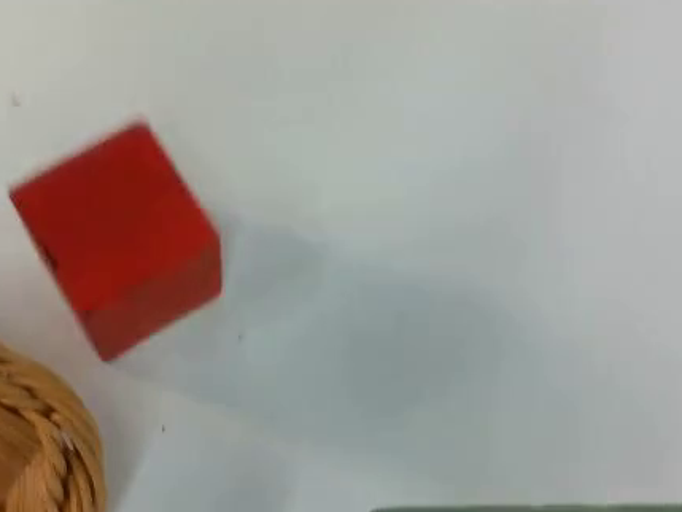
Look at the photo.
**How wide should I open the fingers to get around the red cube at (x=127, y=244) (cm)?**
4.8 cm

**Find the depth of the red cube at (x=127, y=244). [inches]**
11.5 in

